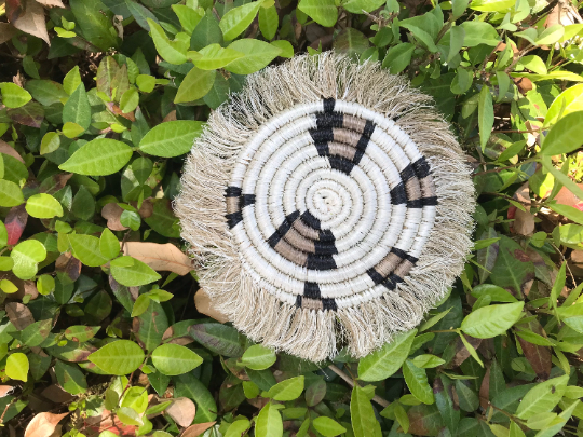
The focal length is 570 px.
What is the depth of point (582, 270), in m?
0.410
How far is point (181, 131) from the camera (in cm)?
34.0
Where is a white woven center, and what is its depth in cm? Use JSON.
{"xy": [330, 204], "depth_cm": 32.6}
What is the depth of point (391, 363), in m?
0.341
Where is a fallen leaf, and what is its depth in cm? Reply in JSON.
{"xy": [160, 256], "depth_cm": 35.8}
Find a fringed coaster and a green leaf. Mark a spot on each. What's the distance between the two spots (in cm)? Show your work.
Fringed coaster: pixel (326, 207), depth ≈ 32.6 cm
Green leaf: pixel (98, 158), depth ≈ 33.0 cm
Difference across the image ≈ 13.4 cm
Depth difference = 33.0 - 32.6 = 0.4 cm
Straight-line distance = √(difference across the image² + depth difference²) = √(13.4² + 0.4²) = 13.4 cm
